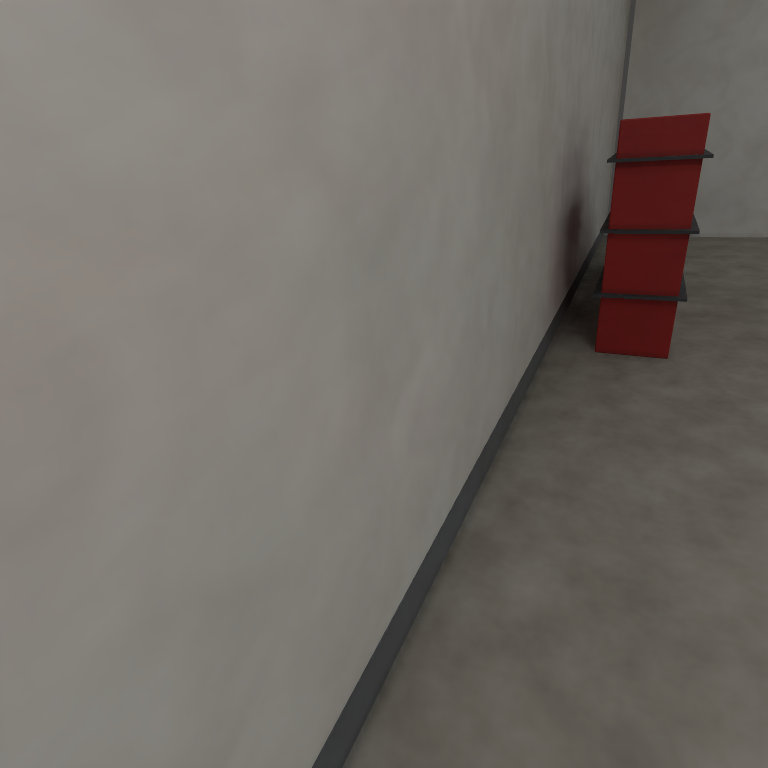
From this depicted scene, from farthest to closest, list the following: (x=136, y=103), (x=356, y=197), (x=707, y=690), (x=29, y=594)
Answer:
(x=707, y=690) → (x=356, y=197) → (x=136, y=103) → (x=29, y=594)

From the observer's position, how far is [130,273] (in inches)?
25.76

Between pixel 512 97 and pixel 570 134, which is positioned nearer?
pixel 512 97

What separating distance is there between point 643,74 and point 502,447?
22.673 feet

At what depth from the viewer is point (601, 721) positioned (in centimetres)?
151.6

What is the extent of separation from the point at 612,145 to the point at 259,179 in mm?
8301

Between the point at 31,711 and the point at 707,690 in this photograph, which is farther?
the point at 707,690

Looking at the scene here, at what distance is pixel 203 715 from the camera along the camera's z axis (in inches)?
35.05

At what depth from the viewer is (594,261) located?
21.923 ft

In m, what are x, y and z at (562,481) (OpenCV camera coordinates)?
(0.879, 0.480, 2.560)

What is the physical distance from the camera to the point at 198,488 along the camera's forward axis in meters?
0.811

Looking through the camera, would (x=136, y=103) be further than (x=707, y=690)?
No

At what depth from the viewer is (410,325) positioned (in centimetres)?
150.7

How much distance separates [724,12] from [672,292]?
5498 millimetres

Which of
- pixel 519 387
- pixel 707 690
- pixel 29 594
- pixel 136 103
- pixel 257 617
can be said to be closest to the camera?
pixel 29 594

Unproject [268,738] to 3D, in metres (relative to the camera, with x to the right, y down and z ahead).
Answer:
(-0.242, 0.743, 1.089)

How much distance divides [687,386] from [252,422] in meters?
3.312

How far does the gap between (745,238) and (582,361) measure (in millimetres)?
5350

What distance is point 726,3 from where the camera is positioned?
21.311 ft

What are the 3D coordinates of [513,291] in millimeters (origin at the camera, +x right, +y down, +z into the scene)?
(678, -484, 2719)

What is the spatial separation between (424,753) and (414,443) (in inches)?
34.50

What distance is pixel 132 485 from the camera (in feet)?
2.289

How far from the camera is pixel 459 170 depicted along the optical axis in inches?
67.75
